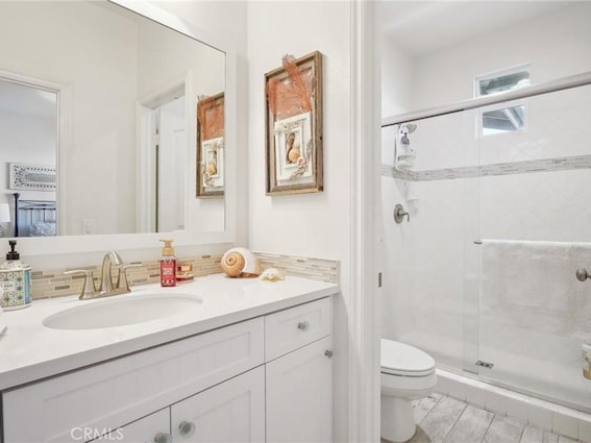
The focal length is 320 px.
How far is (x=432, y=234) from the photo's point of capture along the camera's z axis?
2.39m

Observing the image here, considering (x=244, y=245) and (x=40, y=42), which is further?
(x=244, y=245)

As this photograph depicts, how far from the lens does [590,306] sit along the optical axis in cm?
177

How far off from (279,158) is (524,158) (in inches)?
72.0

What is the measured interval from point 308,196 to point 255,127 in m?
0.51

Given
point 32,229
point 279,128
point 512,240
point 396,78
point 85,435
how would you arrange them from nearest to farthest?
point 85,435 < point 32,229 < point 279,128 < point 512,240 < point 396,78

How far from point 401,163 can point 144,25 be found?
177cm

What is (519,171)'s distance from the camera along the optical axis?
2.20 metres

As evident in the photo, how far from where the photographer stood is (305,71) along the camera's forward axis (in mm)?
1376

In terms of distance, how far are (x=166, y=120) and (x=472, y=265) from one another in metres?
2.10

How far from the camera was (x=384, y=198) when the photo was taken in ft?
7.54

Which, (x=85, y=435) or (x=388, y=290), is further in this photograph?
(x=388, y=290)

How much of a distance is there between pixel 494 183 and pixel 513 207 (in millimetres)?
210

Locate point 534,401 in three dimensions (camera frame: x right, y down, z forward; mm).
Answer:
(1318, 995, 1724)

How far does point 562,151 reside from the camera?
6.79 ft

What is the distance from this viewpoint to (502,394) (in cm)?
179

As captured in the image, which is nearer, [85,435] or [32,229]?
[85,435]

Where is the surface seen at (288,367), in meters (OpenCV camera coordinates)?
(-0.02, 0.49, 1.08)

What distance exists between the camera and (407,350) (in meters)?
1.74

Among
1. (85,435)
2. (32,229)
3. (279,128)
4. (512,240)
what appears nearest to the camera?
(85,435)

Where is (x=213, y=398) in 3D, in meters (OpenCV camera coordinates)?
(-0.22, 0.47, 0.87)

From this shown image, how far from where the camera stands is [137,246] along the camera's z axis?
51.7 inches

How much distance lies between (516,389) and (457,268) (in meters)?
0.79
